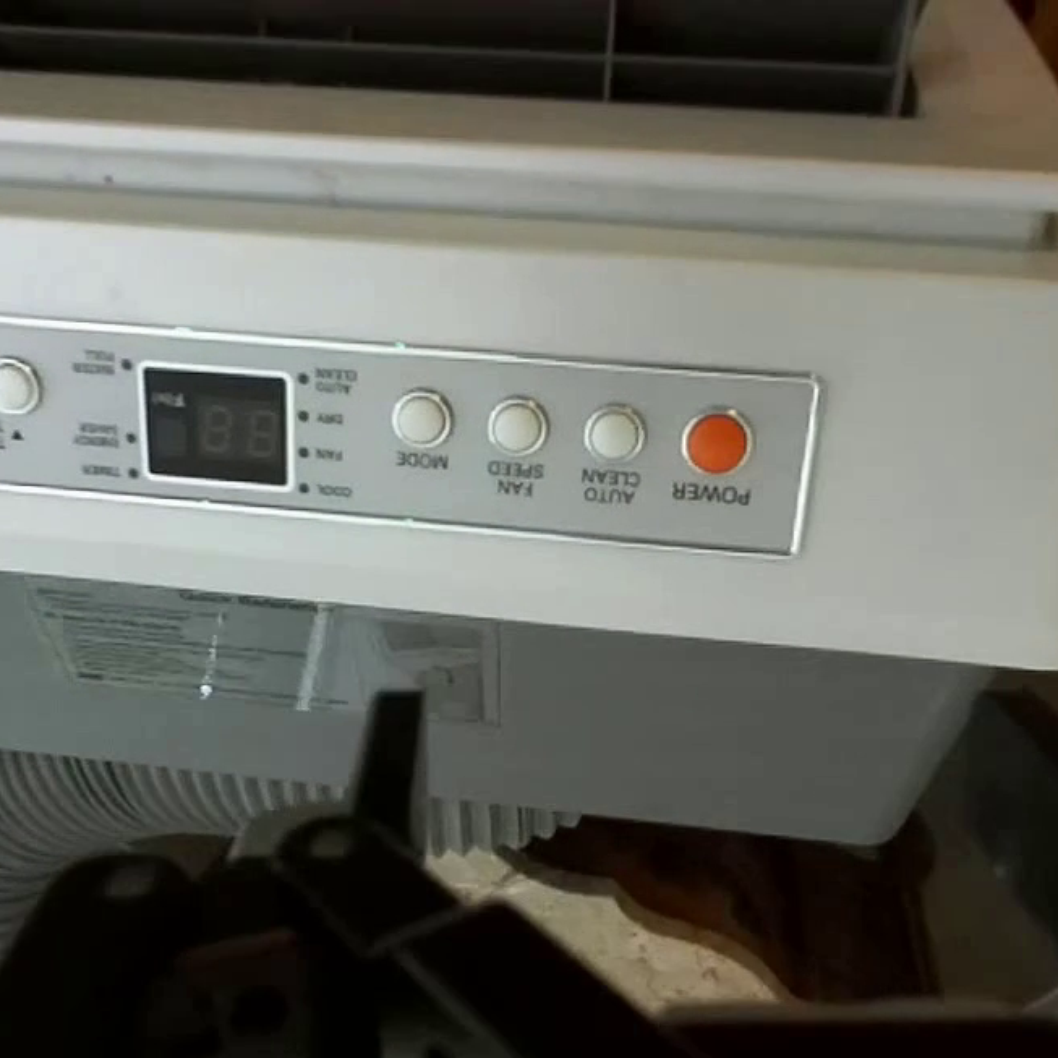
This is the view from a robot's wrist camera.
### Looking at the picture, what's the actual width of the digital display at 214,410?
about 40 millimeters

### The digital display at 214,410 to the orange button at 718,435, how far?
about 134 millimeters

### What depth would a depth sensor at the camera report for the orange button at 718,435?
about 307 millimeters

